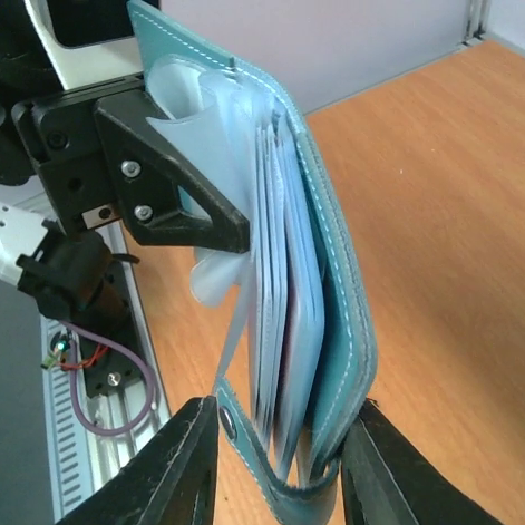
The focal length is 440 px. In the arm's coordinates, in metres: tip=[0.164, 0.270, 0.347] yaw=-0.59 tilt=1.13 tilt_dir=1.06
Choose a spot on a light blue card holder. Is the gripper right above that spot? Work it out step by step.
Light blue card holder: at (302, 507)
Spot straight below the gripper: (287, 438)
Gap right in the image ≈ 0.003 m
Gap up in the image ≈ -0.014 m
Image right, in the arm's axes = (cos(yaw), sin(yaw)) = (cos(-0.59), sin(-0.59)) = (0.831, -0.556)
Image up, in the arm's axes = (-sin(yaw), cos(yaw)) = (0.556, 0.831)
Move = gap right * image right + gap up * image up = 0.003 * (0.831, -0.556) + (-0.014) * (0.556, 0.831) = (-0.005, -0.013) m
Target = tip + move = (0.164, 0.270) + (-0.005, -0.013) = (0.159, 0.257) m
Length of the move = sqrt((-0.005)^2 + (-0.013)^2) = 0.014 m
Lined up (within 0.02 m)? 0.014 < 0.02, so yes
